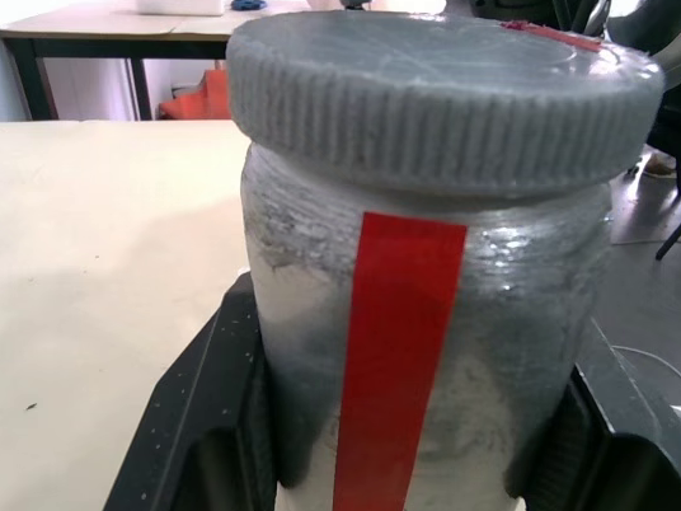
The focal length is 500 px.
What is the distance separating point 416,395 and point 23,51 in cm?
130.7

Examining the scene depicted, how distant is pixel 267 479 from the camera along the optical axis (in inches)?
2.75

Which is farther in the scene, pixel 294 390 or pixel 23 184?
pixel 23 184

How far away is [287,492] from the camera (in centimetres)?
7.6

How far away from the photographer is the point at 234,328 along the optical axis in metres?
0.07

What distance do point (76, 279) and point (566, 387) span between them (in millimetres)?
335

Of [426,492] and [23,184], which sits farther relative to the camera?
[23,184]

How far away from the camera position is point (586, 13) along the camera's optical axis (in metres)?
0.25

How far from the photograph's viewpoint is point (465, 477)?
6.4 centimetres

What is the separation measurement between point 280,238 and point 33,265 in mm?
352

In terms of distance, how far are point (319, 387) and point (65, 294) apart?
30.7 cm

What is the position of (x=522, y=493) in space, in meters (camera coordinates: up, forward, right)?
(-0.036, 0.074, 0.027)

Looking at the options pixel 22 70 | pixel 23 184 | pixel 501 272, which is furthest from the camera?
pixel 22 70

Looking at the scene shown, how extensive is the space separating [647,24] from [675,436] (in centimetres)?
34.8

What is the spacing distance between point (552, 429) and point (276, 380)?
0.122 ft

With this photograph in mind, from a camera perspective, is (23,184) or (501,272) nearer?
(501,272)

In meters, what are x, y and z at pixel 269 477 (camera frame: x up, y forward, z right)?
(-0.031, 0.071, -0.010)

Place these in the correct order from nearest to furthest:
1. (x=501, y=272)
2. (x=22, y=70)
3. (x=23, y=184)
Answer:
(x=501, y=272), (x=23, y=184), (x=22, y=70)

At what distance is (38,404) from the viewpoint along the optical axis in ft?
0.80

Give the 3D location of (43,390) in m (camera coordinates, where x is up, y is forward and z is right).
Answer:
(-0.067, 0.251, -0.147)

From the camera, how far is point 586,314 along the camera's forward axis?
0.06 metres

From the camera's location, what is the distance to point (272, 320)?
0.206ft

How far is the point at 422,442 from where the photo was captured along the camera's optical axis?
0.198ft
